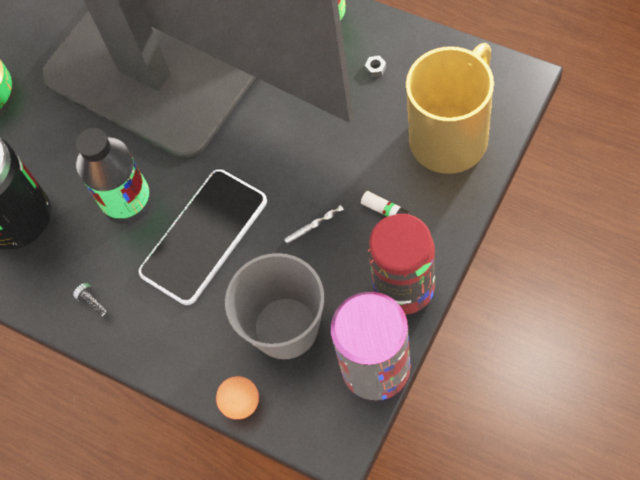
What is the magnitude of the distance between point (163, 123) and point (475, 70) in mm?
340

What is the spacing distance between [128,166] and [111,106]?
0.496ft

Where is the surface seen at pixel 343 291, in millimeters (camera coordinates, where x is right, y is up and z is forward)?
(23, -51, 1054)

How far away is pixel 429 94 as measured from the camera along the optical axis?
1096 mm

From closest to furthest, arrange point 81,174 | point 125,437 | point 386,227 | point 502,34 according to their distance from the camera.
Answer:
point 386,227
point 81,174
point 125,437
point 502,34

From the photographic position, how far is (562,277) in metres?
1.90

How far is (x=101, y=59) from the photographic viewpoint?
1186mm

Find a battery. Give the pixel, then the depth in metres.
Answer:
[382,205], 1.073 metres

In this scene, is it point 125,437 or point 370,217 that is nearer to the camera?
point 370,217

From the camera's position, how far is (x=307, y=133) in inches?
44.56

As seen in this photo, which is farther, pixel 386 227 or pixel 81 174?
pixel 81 174

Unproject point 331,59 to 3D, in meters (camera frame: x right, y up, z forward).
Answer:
(0.010, 0.159, 0.931)

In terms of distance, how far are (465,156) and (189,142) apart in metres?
0.29

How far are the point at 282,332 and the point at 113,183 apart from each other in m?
0.22

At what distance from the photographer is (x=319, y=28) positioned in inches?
35.27

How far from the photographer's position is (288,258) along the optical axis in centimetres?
98.9

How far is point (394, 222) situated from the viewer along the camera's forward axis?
95.3cm

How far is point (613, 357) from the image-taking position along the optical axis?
183.2 centimetres
